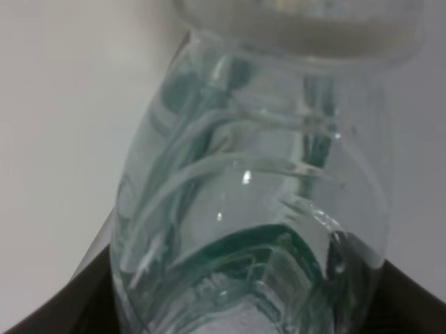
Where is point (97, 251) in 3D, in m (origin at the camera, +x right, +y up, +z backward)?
(-0.108, -0.071, -0.366)

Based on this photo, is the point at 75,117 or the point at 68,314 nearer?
the point at 68,314

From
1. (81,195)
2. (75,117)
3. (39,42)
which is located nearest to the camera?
(39,42)

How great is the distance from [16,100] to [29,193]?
2.97 inches

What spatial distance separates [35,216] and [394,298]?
10.37 inches

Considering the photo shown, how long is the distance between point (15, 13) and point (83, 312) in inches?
6.17

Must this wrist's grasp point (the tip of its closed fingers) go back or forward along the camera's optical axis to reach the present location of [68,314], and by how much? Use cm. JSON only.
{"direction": "back", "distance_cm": 3.2}

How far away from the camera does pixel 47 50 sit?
0.705 ft

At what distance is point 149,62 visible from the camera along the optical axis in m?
0.264

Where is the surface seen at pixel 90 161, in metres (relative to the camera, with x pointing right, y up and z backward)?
(-0.090, 0.006, -0.290)

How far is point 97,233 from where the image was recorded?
13.90 inches

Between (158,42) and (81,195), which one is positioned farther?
(81,195)

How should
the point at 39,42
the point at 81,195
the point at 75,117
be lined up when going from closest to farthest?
the point at 39,42, the point at 75,117, the point at 81,195

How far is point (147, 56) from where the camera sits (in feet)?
0.851

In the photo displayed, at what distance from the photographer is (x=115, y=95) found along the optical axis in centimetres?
26.4

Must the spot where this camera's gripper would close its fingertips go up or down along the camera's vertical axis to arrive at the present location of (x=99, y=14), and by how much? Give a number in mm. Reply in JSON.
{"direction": "up", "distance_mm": 111}

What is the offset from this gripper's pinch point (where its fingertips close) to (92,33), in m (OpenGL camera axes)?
(-0.073, 0.103, -0.105)

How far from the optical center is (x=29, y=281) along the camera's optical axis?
341mm

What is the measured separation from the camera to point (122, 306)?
4.59 inches

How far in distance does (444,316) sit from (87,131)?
0.234 metres

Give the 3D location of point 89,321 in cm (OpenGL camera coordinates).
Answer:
(-2.9, -3.4, -9.5)

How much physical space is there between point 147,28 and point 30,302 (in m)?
0.258

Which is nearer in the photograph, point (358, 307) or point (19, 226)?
point (358, 307)

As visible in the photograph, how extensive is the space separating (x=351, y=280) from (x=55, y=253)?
283mm

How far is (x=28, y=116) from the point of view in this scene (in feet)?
0.768

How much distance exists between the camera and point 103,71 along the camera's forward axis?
9.68 inches

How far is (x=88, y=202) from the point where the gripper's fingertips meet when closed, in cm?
22.7
